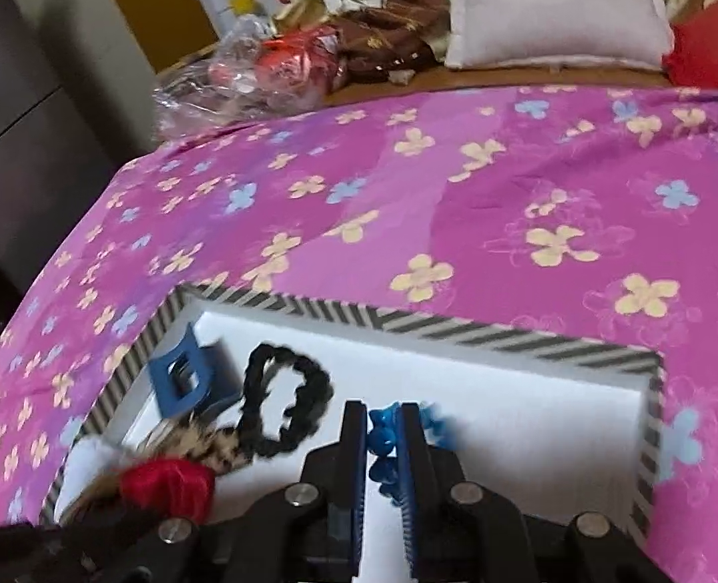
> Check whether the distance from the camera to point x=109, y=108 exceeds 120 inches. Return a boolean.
False
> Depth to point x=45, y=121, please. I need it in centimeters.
95.7 centimeters.
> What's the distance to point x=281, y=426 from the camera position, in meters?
0.223 meters.
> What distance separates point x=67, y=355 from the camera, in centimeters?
38.7 centimeters.
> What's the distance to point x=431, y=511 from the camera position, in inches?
2.9 inches.
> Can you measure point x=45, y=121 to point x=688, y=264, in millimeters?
1554 millimeters.
